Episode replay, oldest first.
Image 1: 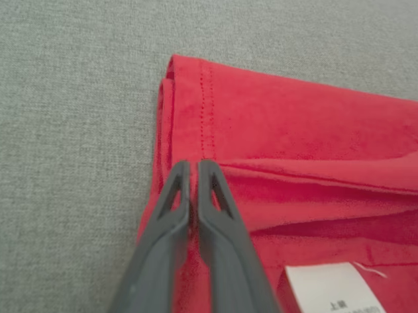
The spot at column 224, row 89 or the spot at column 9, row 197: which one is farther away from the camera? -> the spot at column 224, row 89
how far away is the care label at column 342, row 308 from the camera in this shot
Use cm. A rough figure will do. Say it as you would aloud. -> ten centimetres
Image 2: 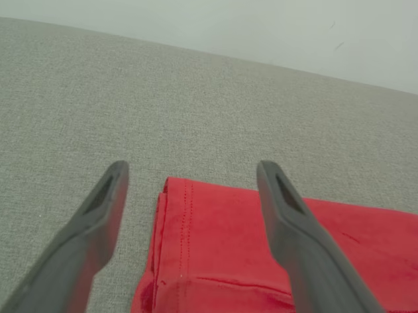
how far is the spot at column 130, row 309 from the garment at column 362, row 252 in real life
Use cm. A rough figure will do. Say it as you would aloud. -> sixteen centimetres
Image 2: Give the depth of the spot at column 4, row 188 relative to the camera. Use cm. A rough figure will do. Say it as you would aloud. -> twenty-one centimetres
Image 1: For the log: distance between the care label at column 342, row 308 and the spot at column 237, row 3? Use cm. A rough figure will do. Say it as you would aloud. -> eighteen centimetres
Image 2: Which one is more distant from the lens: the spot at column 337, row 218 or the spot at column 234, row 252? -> the spot at column 337, row 218
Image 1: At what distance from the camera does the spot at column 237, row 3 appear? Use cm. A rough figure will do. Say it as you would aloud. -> twenty-one centimetres
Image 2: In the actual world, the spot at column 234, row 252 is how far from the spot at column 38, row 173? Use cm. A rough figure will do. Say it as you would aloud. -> fifteen centimetres
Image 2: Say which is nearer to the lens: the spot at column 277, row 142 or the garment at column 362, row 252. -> the garment at column 362, row 252
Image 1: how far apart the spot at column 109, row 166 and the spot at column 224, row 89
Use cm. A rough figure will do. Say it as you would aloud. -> six centimetres
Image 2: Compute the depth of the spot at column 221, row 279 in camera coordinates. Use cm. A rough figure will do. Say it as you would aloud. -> nineteen centimetres
